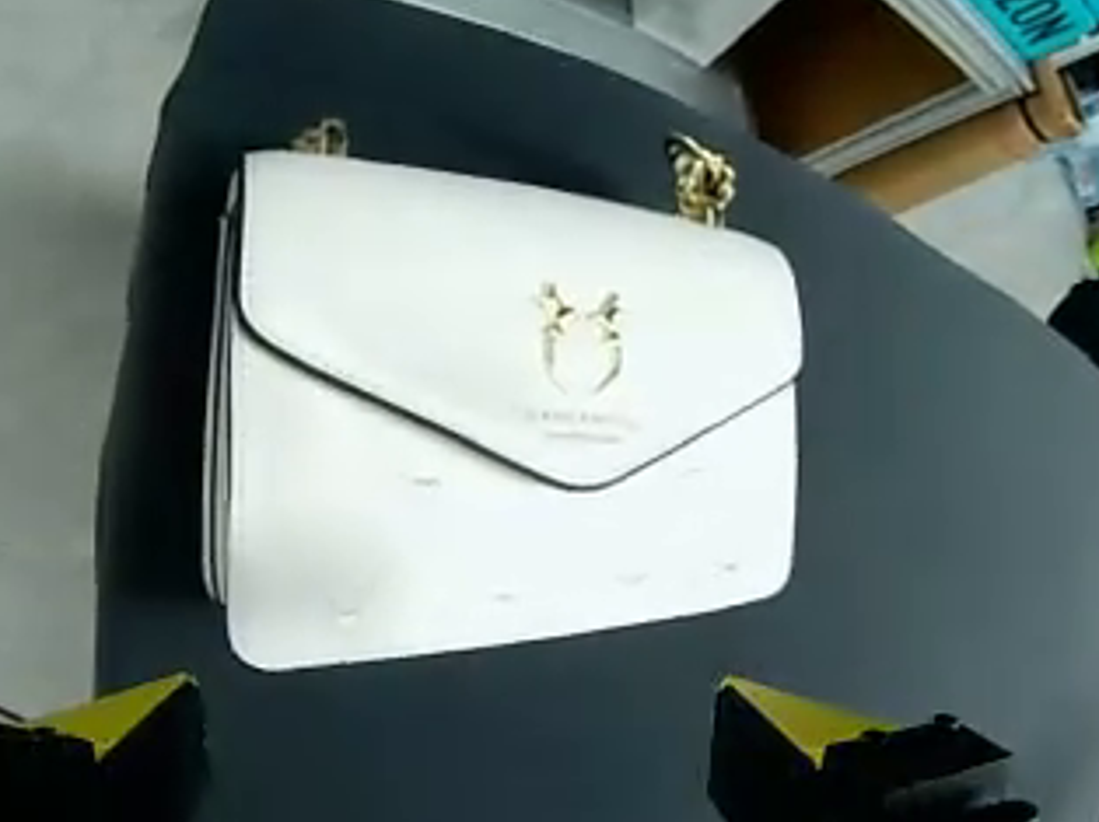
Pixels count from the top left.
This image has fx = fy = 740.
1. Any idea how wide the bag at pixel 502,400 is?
about 13.0 cm
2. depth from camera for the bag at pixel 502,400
about 19.5 cm
